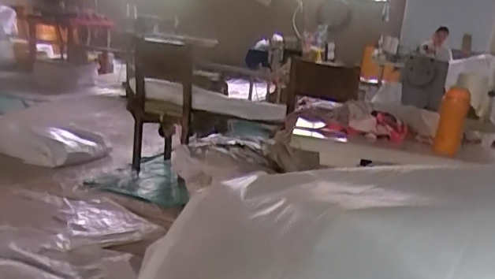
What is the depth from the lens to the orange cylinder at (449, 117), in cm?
136.8
